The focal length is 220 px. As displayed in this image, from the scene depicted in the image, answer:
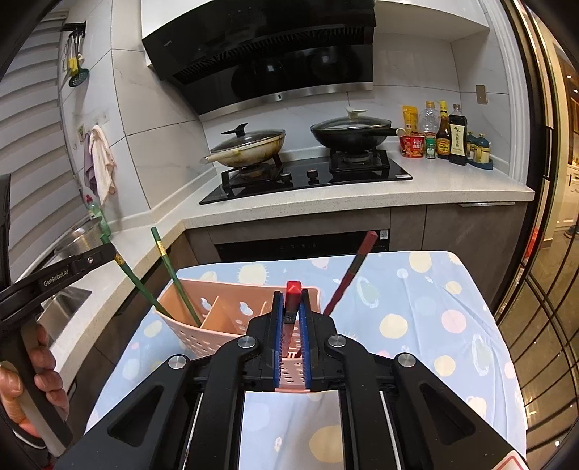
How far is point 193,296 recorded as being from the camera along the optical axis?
0.884 ft

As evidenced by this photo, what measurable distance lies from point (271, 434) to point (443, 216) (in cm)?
70.4

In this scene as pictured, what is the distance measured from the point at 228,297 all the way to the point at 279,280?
0.583 ft

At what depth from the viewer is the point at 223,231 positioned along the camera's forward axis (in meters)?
0.722

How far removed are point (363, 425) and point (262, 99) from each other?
115.2 cm

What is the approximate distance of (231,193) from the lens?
793mm

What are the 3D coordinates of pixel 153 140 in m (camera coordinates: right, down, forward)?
(-0.553, -0.412, 0.707)

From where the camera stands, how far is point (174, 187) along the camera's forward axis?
85.7cm

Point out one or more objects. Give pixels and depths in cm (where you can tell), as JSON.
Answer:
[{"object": "blue spotted cloth", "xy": [416, 300], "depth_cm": 33.2}, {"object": "pink utensil basket", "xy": [188, 327], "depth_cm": 19.6}, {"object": "red chopstick", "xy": [292, 295]}]

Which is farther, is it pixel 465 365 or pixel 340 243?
pixel 340 243

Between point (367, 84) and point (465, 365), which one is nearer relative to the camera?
point (465, 365)

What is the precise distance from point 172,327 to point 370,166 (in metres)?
0.782

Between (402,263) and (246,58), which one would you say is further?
(246,58)

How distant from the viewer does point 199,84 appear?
797 mm

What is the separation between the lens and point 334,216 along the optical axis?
63.8 cm

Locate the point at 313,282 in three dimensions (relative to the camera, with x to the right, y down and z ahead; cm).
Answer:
(4.1, 7.2, 40.9)

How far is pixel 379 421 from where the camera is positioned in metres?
0.037

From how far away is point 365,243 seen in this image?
173mm
